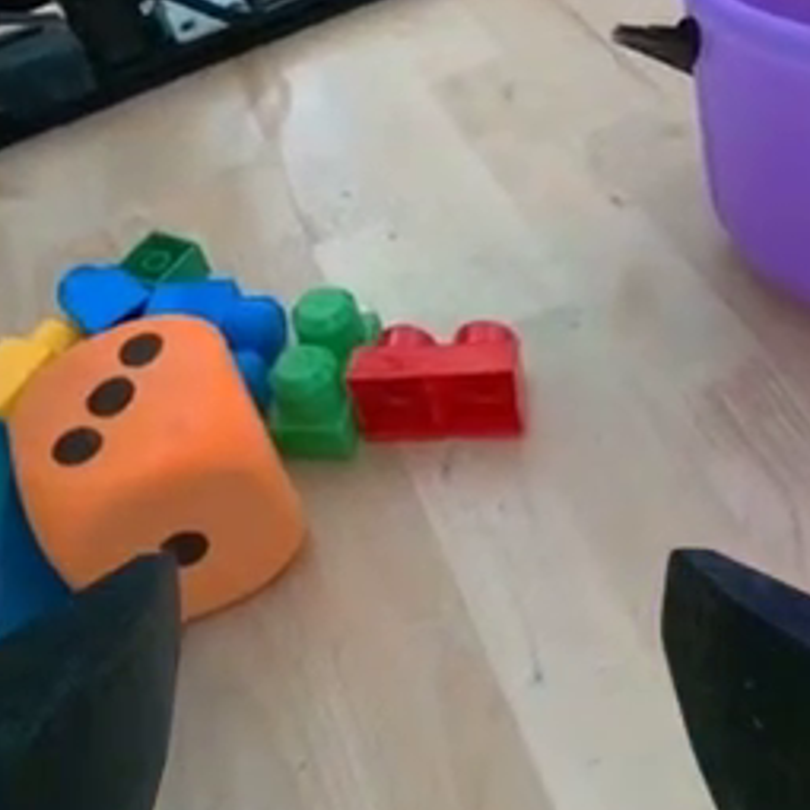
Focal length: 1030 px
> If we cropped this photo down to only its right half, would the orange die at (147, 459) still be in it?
No
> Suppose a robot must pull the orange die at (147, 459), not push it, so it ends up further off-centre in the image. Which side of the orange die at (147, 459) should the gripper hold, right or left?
Left
